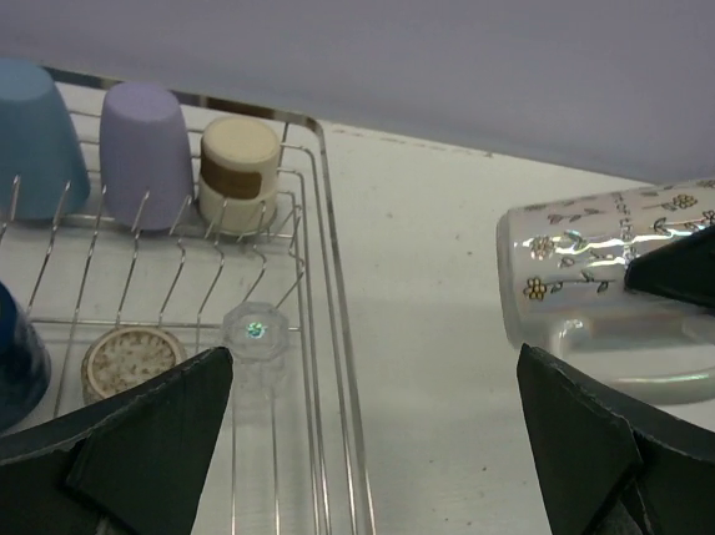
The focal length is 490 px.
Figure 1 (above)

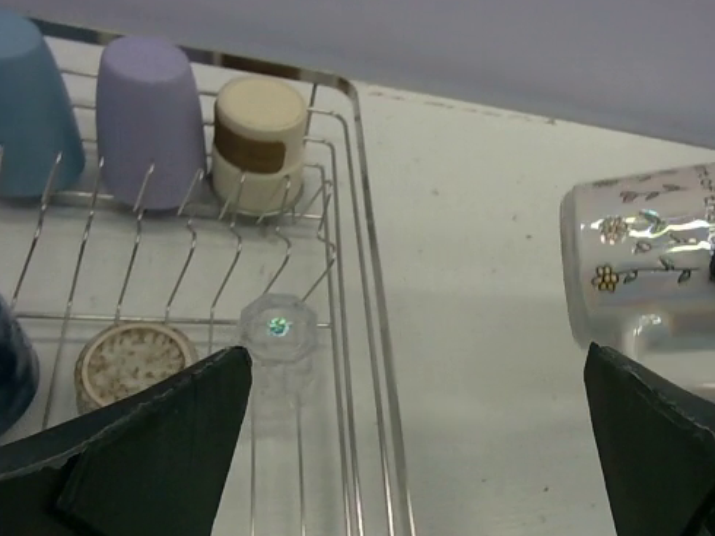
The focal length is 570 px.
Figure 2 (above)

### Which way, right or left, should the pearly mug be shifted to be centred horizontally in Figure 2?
left

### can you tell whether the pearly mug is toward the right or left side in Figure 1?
right

